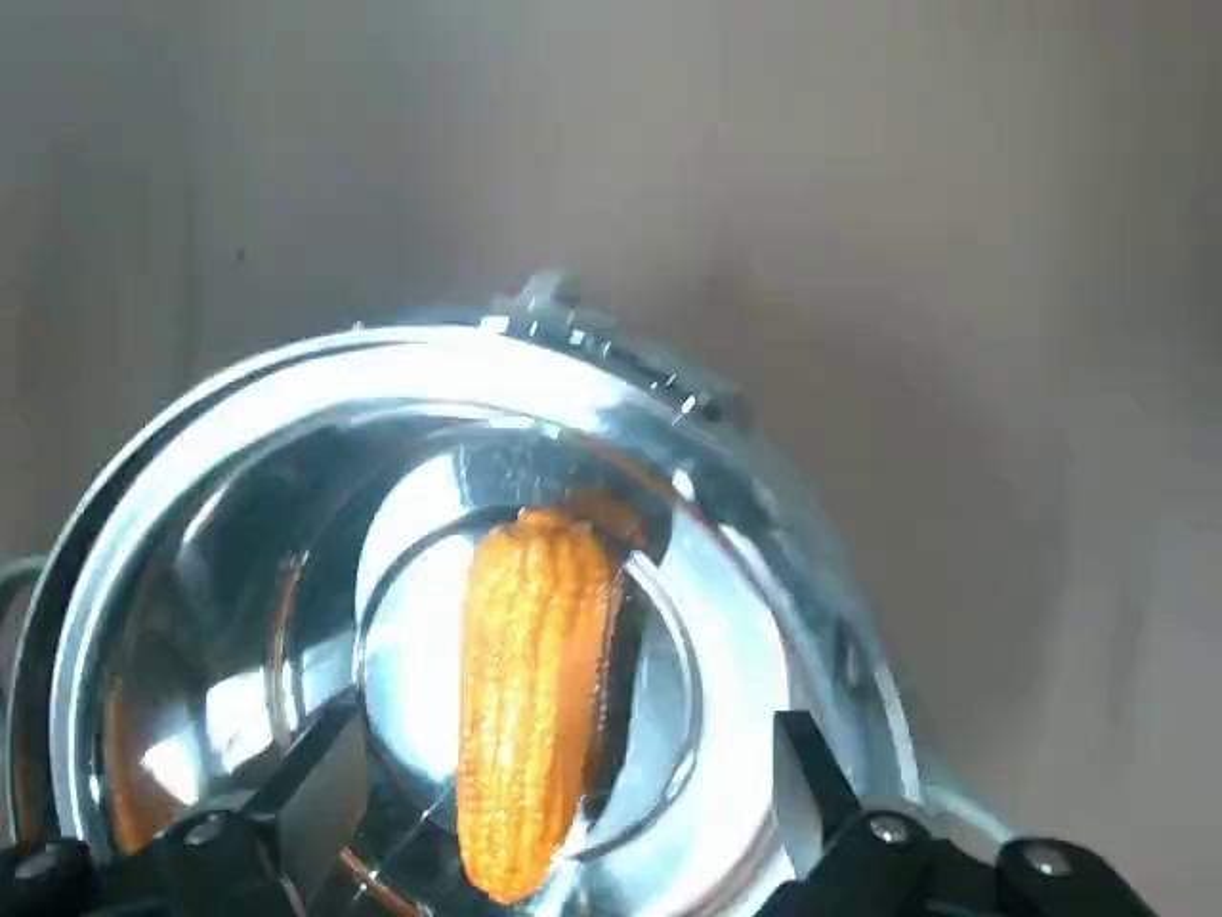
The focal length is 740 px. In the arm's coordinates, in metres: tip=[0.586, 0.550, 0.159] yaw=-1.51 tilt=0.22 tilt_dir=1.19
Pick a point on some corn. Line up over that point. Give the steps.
Corn: pixel (545, 581)
Going straight down, the gripper lands at: (645, 616)
Gap right in the image ≈ -0.025 m
Gap up in the image ≈ 0.018 m
Image right, in the arm's axes = (cos(yaw), sin(yaw)) = (cos(-1.51), sin(-1.51)) = (0.061, -0.998)
Image up, in the arm's axes = (-sin(yaw), cos(yaw)) = (0.998, 0.061)
Move = gap right × image right + gap up × image up = -0.025 × (0.061, -0.998) + 0.018 × (0.998, 0.061) = (0.016, 0.026) m
Goal = tip + move = (0.586, 0.550) + (0.016, 0.026) = (0.602, 0.576) m
Length of the move = √(0.016² + 0.026²) = 0.031 m
Already lined up (within 0.02 m)? 0.031 ≥ 0.02, so no
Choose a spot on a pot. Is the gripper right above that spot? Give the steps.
Pot: pixel (264, 558)
Going straight down, the gripper lands at: (645, 616)
Gap right in the image ≈ -0.134 m
Gap up in the image ≈ 0.019 m
Image right, in the arm's axes = (cos(yaw), sin(yaw)) = (cos(-1.51), sin(-1.51)) = (0.061, -0.998)
Image up, in the arm's axes = (-sin(yaw), cos(yaw)) = (0.998, 0.061)
Move = gap right × image right + gap up × image up = -0.134 × (0.061, -0.998) + 0.019 × (0.998, 0.061) = (0.011, 0.135) m
Goal = tip + move = (0.586, 0.550) + (0.011, 0.135) = (0.597, 0.685) m
Length of the move = √(0.011² + 0.135²) = 0.135 m
Lined up (within 0.02 m)? 0.135 ≥ 0.02, so no
